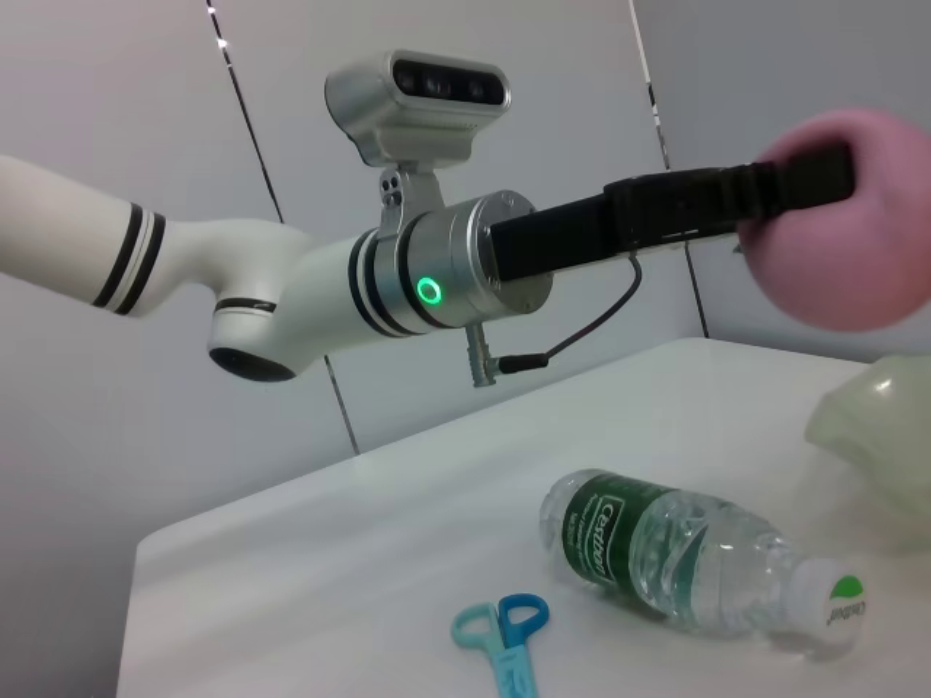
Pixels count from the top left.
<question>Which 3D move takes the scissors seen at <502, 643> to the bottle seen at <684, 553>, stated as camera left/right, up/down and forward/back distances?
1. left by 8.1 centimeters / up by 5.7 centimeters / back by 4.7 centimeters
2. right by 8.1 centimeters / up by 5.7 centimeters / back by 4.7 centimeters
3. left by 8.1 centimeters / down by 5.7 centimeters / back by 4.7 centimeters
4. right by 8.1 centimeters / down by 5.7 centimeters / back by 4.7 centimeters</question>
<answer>2</answer>
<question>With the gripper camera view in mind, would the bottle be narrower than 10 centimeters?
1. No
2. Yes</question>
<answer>2</answer>
